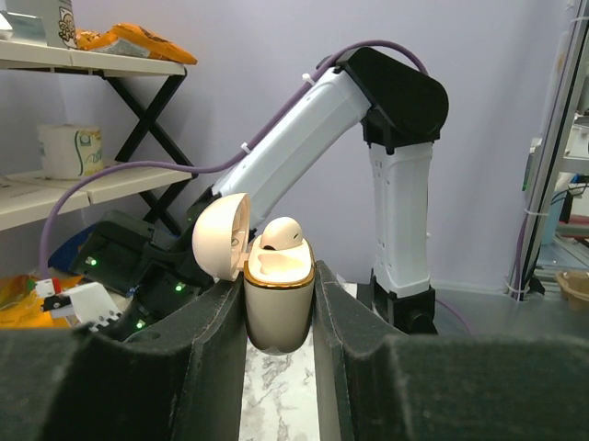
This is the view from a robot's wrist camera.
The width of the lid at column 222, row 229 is 1.8 cm.
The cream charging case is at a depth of 10.7 cm.
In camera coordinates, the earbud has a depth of 12.1 cm.
